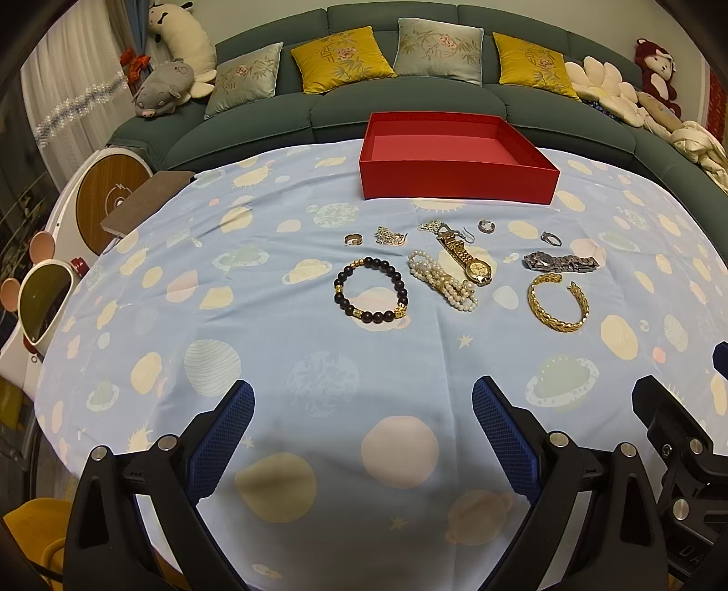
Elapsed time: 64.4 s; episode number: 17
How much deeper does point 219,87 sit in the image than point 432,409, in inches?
31.9 inches
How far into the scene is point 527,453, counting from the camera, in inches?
2.5 inches
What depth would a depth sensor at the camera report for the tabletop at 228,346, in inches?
8.1 inches
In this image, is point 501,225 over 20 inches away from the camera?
no
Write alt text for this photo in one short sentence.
Assorted jewelry and an open red box sit in front of robot gripper jaws, with a green sofa behind.
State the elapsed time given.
64.4 s
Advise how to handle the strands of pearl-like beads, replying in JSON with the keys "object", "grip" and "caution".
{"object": "pearl-like bead strands", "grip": "gentle pinch around several strands at once", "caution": "lift slowly and avoid pulling on a single strand, which could snap or tangle"}
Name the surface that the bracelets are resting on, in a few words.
A light blue, planet-patterned cloth
